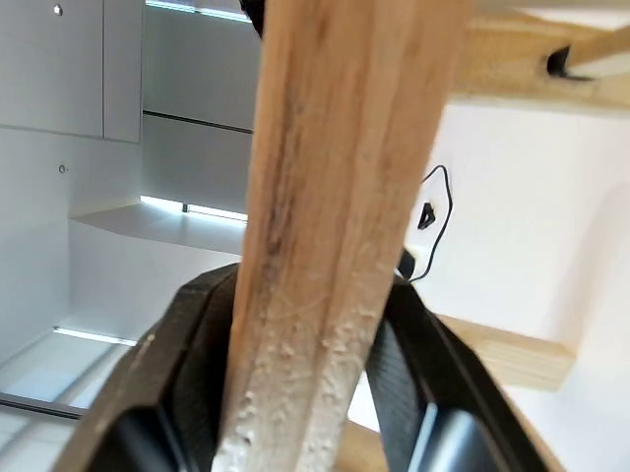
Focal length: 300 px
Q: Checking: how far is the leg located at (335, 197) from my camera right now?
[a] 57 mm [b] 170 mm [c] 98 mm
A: [a] 57 mm
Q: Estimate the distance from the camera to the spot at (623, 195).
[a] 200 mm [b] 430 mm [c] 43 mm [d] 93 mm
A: [a] 200 mm
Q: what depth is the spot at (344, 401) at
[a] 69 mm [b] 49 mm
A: [a] 69 mm
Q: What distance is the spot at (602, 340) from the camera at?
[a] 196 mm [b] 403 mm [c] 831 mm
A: [a] 196 mm
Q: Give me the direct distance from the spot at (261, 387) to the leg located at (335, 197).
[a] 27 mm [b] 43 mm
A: [b] 43 mm
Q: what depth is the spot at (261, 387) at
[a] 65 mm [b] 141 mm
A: [a] 65 mm
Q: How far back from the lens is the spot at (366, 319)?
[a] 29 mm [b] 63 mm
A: [b] 63 mm
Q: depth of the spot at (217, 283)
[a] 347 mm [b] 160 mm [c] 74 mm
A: [c] 74 mm
